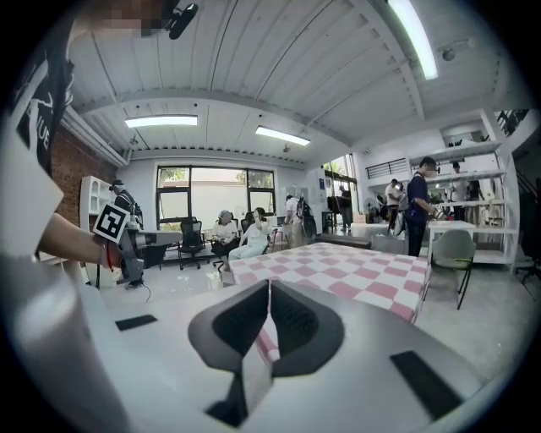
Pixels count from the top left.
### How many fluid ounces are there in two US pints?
There are 32 US fluid ounces in two US pints.

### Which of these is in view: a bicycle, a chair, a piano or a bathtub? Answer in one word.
Chair

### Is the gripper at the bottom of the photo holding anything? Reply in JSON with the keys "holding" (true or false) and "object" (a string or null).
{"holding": false, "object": null}

### Check whether the distance from the camera to the cloth at (337, 271) exceeds 0.7 m. True or false?
False.

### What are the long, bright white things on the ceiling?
Ceiling lights

